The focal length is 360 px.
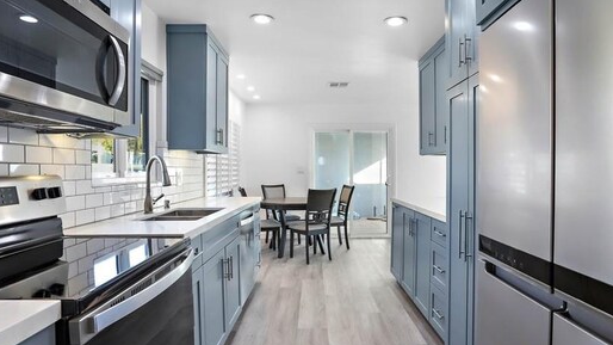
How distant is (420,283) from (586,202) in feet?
7.30

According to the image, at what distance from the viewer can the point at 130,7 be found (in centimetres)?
170

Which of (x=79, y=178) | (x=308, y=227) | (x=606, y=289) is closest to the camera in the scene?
(x=606, y=289)

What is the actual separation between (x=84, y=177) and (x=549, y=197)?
199cm

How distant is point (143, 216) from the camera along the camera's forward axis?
2.24m

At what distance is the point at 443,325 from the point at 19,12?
252 centimetres

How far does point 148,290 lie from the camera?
112 centimetres

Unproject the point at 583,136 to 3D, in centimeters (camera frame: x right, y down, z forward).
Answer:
(60, -8, 74)

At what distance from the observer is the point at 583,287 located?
736 mm

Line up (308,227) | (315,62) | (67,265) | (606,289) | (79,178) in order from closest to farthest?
(606,289) < (67,265) < (79,178) < (315,62) < (308,227)

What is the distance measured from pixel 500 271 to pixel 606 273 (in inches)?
18.8

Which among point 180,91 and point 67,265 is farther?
point 180,91

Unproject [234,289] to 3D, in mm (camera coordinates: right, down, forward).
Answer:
(-495, 814, 2528)

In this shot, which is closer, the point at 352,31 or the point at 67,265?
the point at 67,265

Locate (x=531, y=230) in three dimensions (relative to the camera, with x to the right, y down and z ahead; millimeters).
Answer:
(604, 157, 922)

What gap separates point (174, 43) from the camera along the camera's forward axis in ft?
9.56

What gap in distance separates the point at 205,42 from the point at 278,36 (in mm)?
591

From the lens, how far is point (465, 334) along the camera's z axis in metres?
1.75

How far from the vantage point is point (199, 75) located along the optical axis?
291 cm

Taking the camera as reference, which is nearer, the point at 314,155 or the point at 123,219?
the point at 123,219

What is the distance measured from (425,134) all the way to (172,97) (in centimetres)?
228

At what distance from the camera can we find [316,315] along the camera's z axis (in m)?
2.92

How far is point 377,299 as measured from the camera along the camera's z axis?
3266mm
